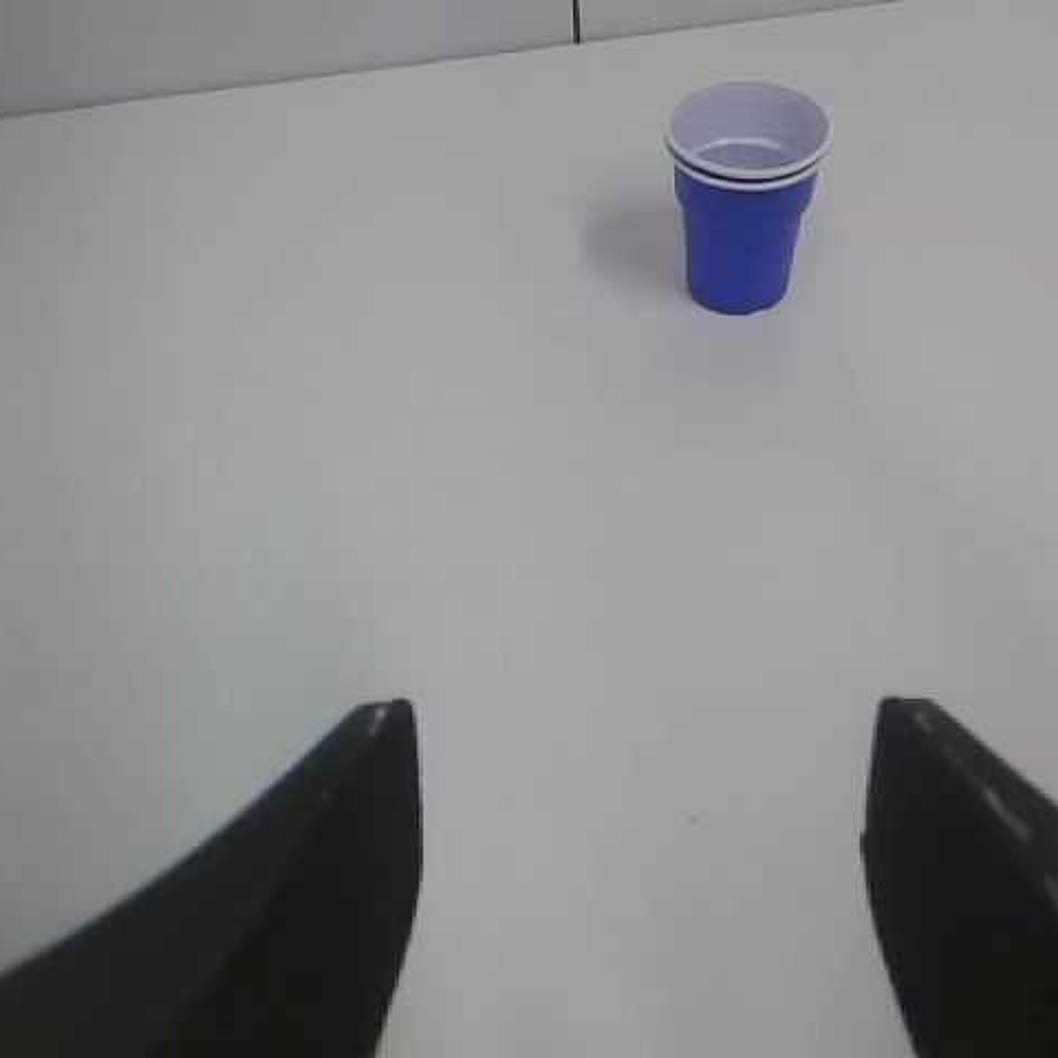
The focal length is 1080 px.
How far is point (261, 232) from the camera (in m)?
0.572
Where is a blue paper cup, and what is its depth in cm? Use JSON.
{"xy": [746, 142], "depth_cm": 51.4}
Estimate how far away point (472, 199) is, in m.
0.586
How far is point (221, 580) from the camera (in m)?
0.432
